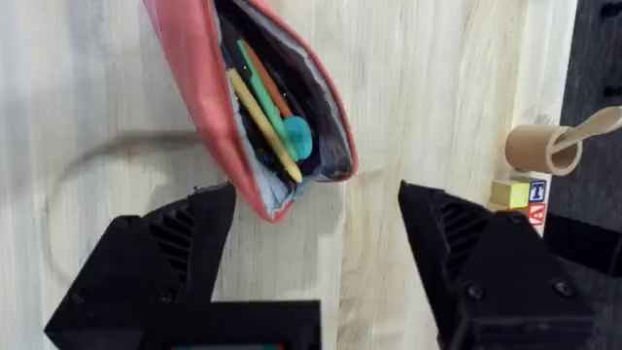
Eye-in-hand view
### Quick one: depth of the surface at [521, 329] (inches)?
Roughly 3.9 inches.

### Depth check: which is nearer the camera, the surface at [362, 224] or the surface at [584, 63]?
The surface at [362, 224].

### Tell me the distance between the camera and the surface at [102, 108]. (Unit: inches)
Roughly 11.8 inches.

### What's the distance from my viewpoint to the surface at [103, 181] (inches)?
Roughly 12.1 inches.

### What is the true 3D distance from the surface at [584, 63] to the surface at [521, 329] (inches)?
Roughly 82.6 inches.

